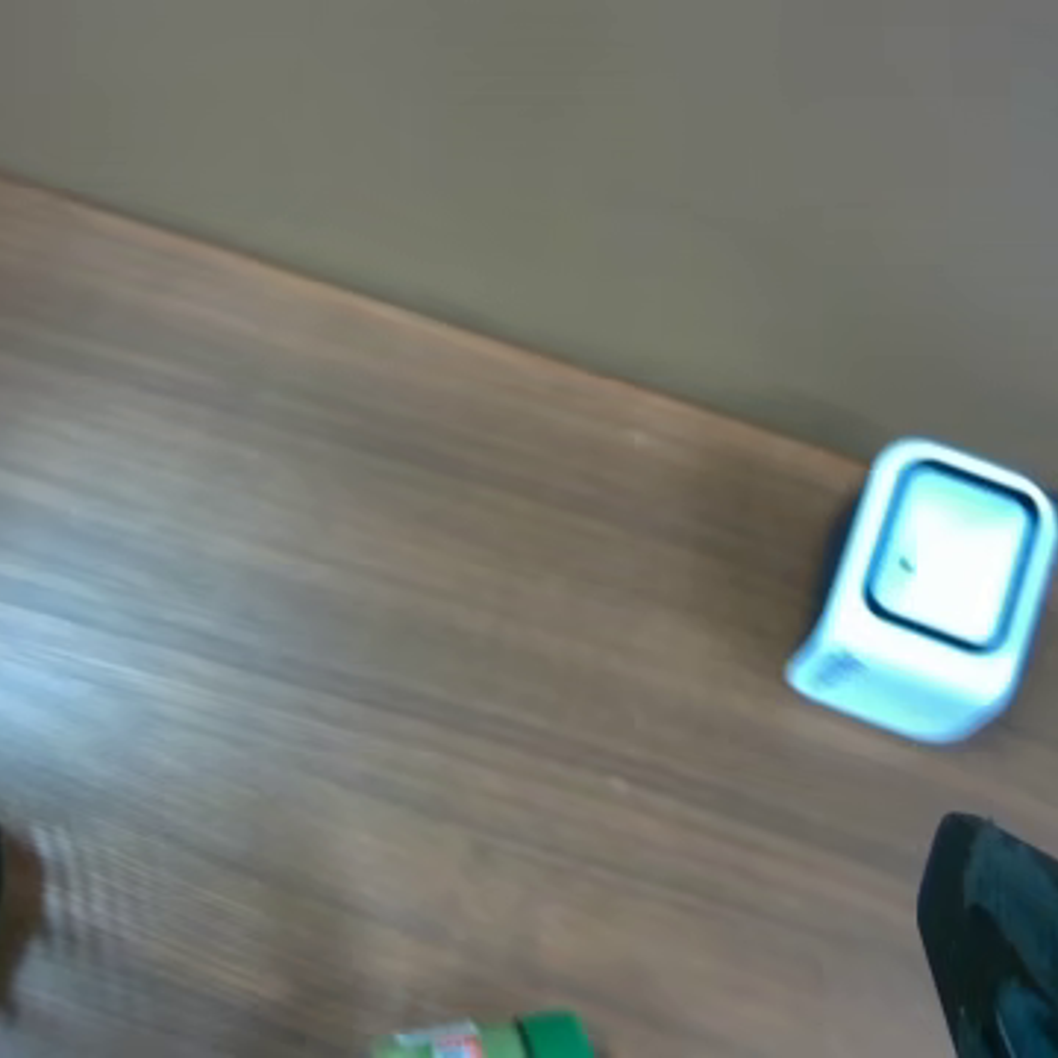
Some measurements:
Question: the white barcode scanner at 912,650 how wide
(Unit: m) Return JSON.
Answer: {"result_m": 0.096}

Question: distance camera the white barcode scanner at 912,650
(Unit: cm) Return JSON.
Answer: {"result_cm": 44.4}

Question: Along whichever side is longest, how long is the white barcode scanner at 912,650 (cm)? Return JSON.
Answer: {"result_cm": 13.8}

